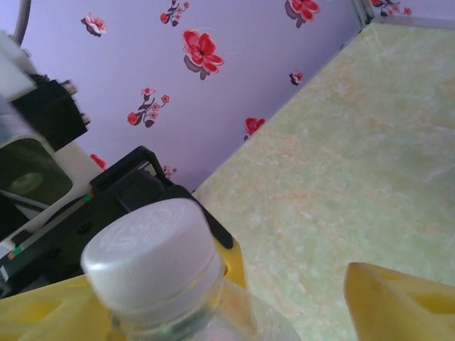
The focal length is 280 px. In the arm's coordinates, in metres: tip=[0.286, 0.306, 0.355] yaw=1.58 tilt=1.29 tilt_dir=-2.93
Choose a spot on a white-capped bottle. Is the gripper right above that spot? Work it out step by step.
White-capped bottle: at (153, 266)
Going straight down, the gripper lands at: (234, 279)
Gap right in the picture ≈ 0.006 m, ignoring height (the point only appears left of the landing spot because of the viewpoint)
Gap up in the picture ≈ -0.013 m, ignoring height (the point only appears above the landing spot because of the viewpoint)
Picture right, in the arm's axes = (cos(yaw), sin(yaw)) = (cos(1.58), sin(1.58)) = (-0.009, 1.000)
Picture up, in the arm's axes = (-sin(yaw), cos(yaw)) = (-1.000, -0.009)
Move = gap right × picture right + gap up × picture up = 0.006 × (-0.009, 1.000) + (-0.013) × (-1.000, -0.009) = (0.013, 0.006) m
Target = tip + move = (0.286, 0.306) + (0.013, 0.006) = (0.299, 0.312) m
Distance to move = √(0.013² + 0.006²) = 0.014 m
Lined up (within 0.02 m)? 0.014 < 0.02, so yes
